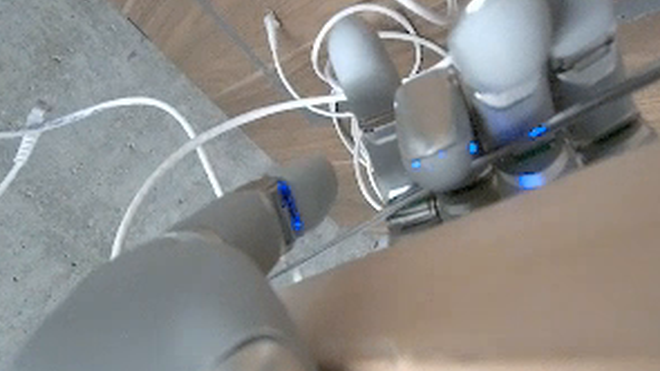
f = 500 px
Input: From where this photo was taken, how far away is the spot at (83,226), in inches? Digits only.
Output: 30.6
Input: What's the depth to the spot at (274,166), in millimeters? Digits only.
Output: 929
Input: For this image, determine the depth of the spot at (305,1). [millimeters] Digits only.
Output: 513
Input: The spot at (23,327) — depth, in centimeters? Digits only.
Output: 73.7
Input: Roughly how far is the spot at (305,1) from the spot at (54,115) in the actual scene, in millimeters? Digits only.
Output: 454
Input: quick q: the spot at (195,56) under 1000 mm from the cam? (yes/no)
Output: yes
